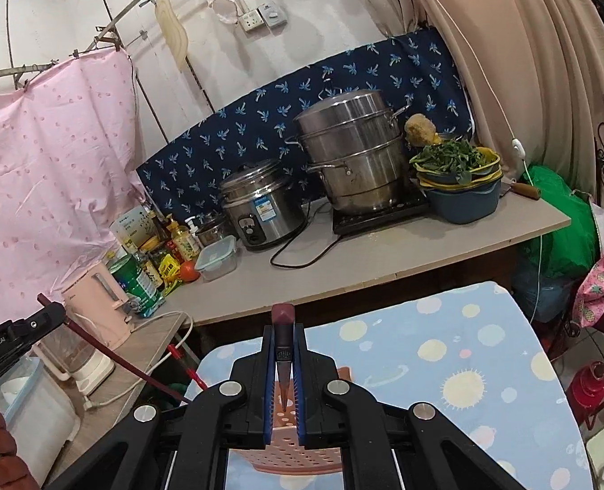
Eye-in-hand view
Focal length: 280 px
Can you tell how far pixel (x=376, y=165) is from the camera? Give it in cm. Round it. Roughly 67 cm
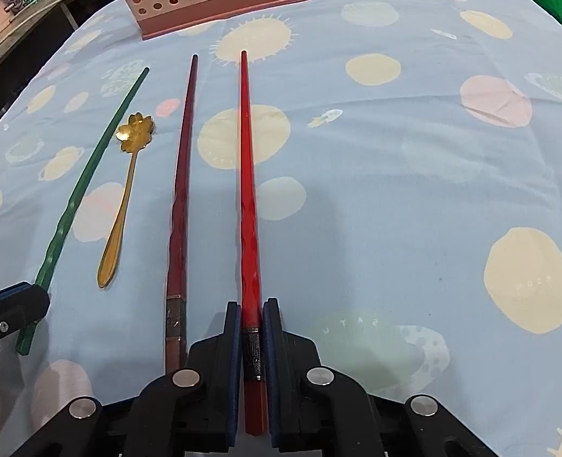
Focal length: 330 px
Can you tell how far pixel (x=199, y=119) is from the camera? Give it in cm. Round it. Roughly 20 cm
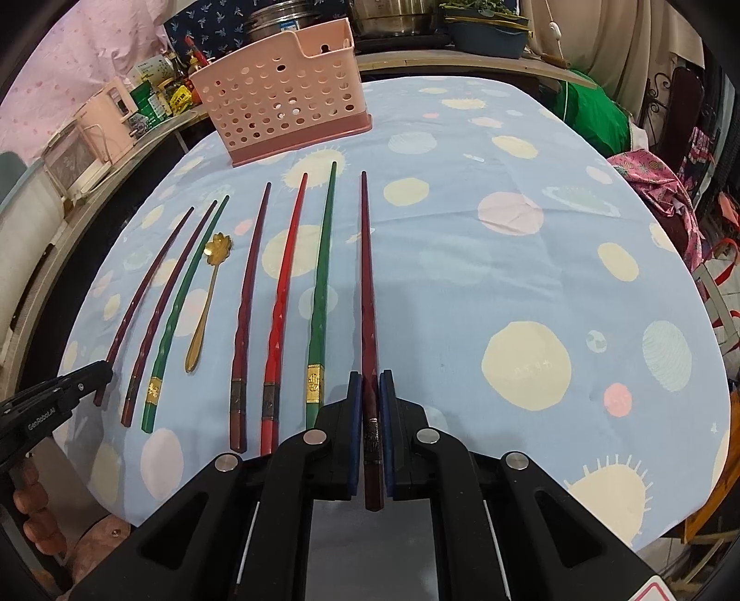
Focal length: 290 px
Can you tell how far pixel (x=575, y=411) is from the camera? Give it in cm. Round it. Roughly 10 cm
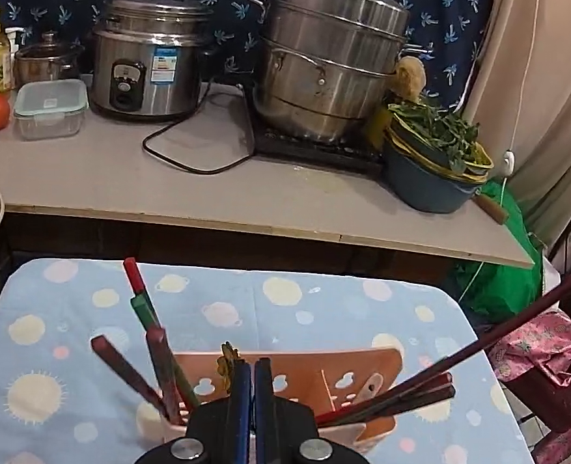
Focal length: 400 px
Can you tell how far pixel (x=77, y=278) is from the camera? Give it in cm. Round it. Roughly 47 cm
